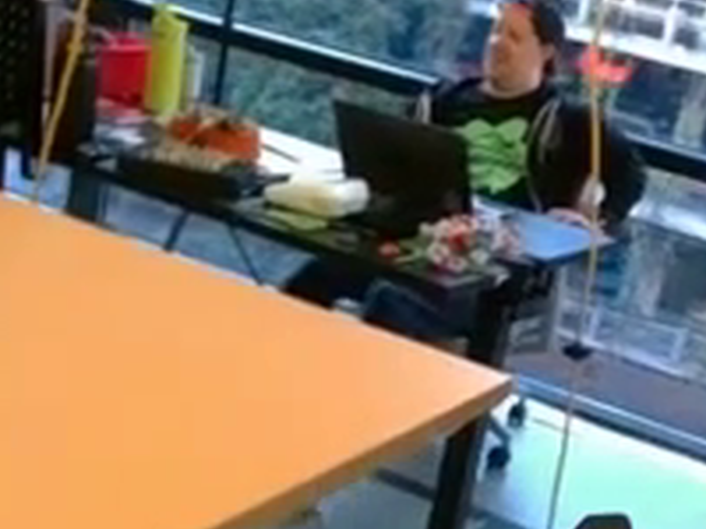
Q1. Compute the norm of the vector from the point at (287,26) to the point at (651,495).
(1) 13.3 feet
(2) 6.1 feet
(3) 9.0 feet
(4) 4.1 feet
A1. 2

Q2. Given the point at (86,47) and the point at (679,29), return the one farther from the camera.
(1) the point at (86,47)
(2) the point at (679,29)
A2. 2

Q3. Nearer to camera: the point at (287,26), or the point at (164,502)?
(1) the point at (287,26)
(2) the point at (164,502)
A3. 2

